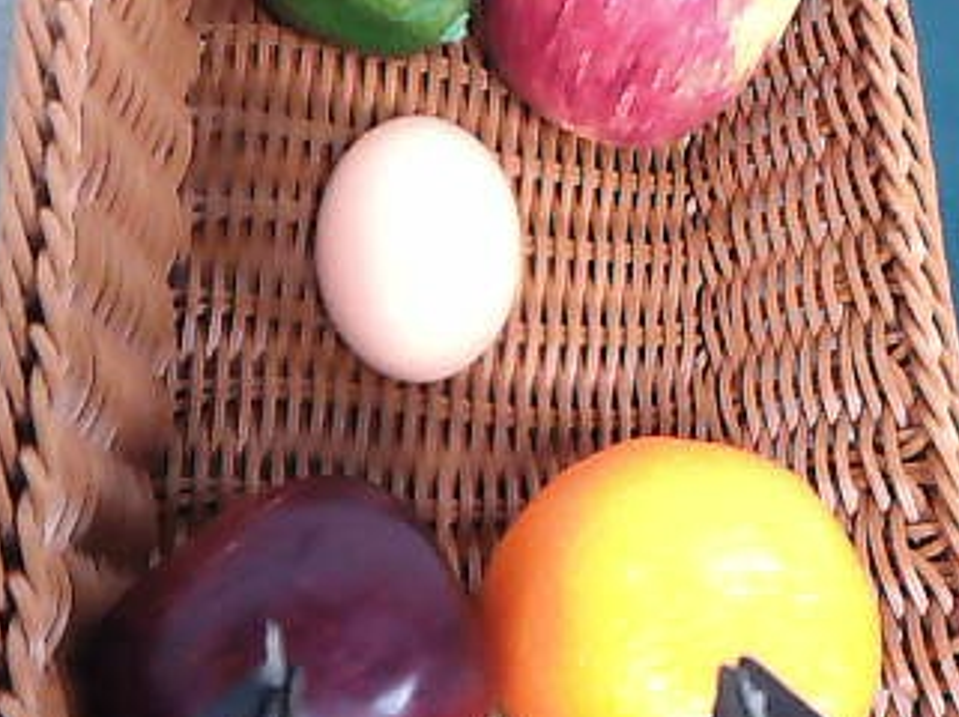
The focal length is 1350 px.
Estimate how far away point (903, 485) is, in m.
0.29
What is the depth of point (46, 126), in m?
0.24
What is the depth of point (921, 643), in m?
0.28
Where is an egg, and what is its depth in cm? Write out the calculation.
Pixel: (419, 231)
Endpoints: (418, 118), (418, 380)
Size in pixels = 380 - 118 = 262 px
Actual size ≈ 5.7 cm
Distance = focal length * actual size / size in pixels = 1350 * 5.7 / 262 = 29.4 cm
